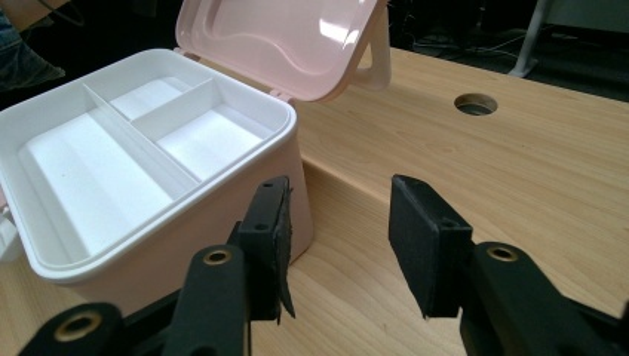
What is the direct line distance between the surface at 365,120 and the surface at 521,266? Answer in centimeters. Return JSON.
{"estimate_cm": 35.4}
How far from the camera would you say the white inner tray at 112,165 is? Answer in centimeters. Return JSON.
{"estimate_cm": 23.5}
The surface at 579,257 closer than 20 cm to the lens? Return JSON.
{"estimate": false}
Measure the straight-line distance from the surface at 312,321 to the white inner tray at 112,165. Answer in centimeters. Return JSON.
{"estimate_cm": 18.7}
How much is the distance from the surface at 527,278 to the surface at 374,113? Answer in centimeters. Return JSON.
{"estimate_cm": 36.8}
Does the surface at 374,113 sit beyond the 20 cm mark from the camera? Return JSON.
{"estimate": true}
